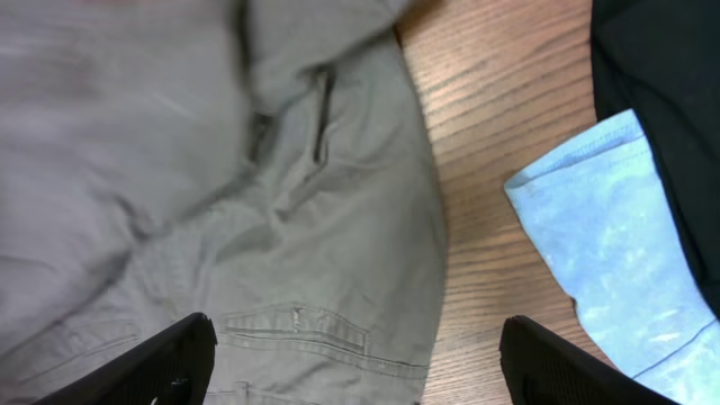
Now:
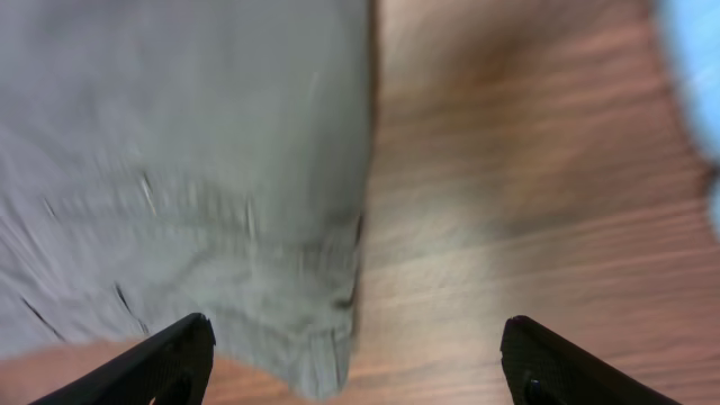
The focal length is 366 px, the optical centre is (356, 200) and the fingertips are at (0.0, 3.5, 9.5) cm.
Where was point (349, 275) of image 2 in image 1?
[423, 383]
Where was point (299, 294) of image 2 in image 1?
[390, 396]
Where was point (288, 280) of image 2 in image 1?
[384, 386]
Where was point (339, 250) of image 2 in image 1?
[420, 367]
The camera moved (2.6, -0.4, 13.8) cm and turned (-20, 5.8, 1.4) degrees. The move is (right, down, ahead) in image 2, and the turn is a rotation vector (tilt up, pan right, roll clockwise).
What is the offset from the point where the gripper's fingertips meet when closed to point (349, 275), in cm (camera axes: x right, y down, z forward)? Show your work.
Match in image 1: (423, 383)
Lens distortion: small, but the parallax is too slight for a reliable depth
Depth: about 19.8 cm
Right of the camera = (x - centre x) * depth / focal length = (349 - 356) * 19.8 / 366 = -0.4 cm
Down from the camera = (y - centre y) * depth / focal length = (275 - 200) * 19.8 / 366 = 4.1 cm
From the fingertips = (right, down, depth) - fingertips = (-0.4, 4.1, 19.8) - (0.0, 3.5, 9.5) = (-0.4, 0.6, 10.3) cm
Between the fingers? no
